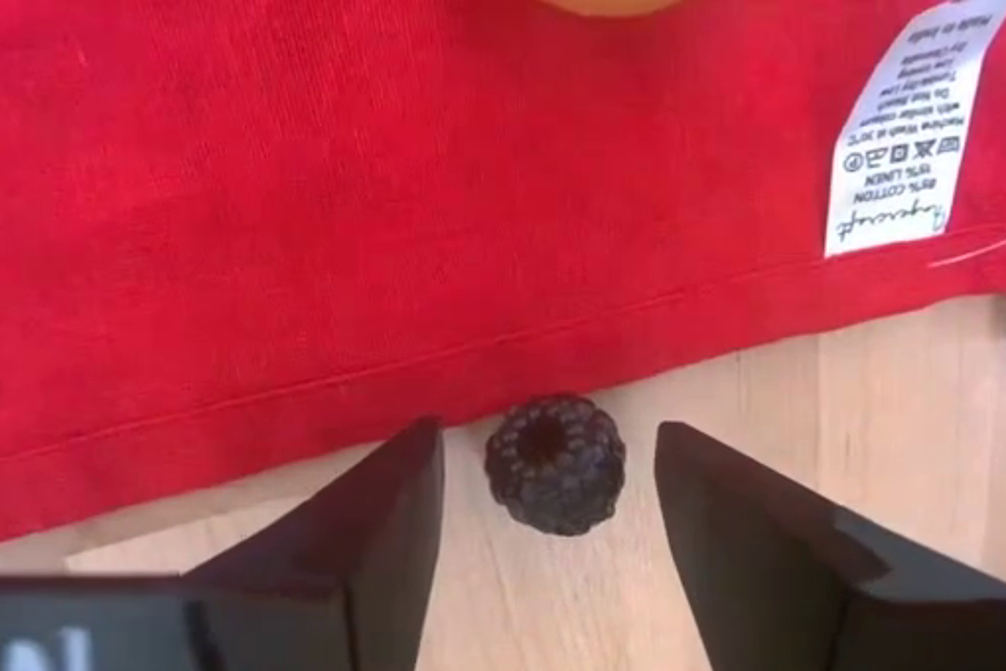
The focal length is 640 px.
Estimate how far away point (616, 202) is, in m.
0.11
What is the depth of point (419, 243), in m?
0.10
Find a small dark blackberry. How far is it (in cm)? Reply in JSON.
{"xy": [555, 447], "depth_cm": 10.2}
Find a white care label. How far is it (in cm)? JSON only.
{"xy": [900, 145], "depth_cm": 11.0}
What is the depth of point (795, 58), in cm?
10.5
